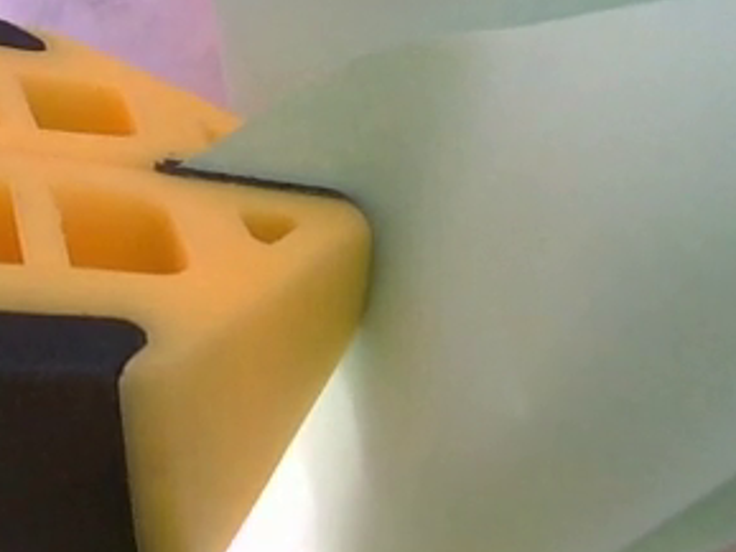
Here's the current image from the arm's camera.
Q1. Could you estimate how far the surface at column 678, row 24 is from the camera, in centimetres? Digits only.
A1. 7.6

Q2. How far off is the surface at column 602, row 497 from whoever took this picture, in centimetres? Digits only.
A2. 8.8

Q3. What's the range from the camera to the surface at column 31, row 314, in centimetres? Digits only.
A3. 6.5

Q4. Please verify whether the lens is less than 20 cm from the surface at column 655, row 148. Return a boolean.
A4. True

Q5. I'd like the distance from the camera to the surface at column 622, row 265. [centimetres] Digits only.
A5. 8.1

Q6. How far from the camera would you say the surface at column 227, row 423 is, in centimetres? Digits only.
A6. 7.7

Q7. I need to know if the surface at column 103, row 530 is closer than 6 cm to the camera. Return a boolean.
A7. False

